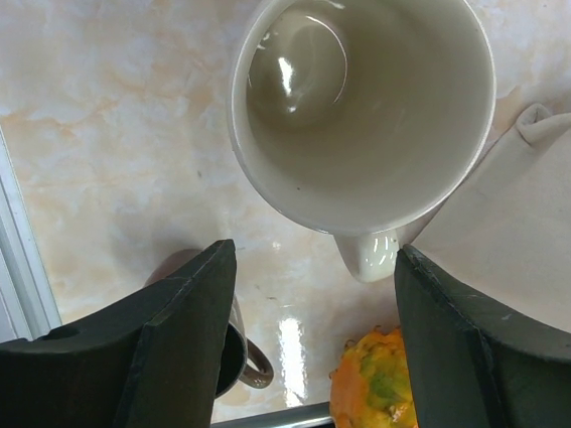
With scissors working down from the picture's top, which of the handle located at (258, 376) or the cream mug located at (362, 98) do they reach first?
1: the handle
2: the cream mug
2
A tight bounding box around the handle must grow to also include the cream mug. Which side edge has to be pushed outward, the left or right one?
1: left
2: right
2
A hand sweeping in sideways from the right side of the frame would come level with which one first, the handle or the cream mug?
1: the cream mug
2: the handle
1
